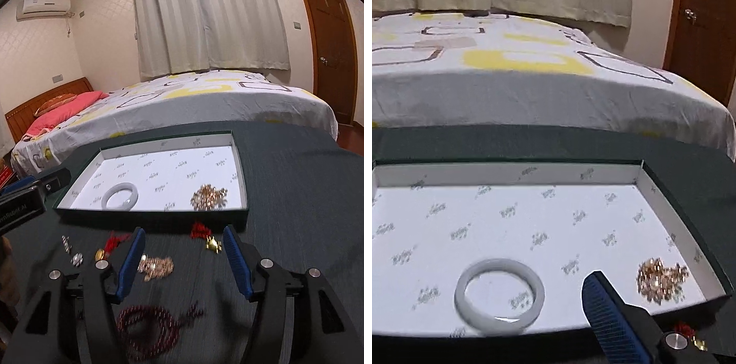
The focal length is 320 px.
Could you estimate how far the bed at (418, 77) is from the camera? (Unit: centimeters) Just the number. 49.7
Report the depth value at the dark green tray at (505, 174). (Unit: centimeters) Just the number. 35.2
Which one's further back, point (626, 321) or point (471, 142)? point (471, 142)
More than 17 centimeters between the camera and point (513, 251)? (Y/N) Y
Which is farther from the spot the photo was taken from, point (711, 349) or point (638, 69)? point (638, 69)
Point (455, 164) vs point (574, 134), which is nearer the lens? point (455, 164)
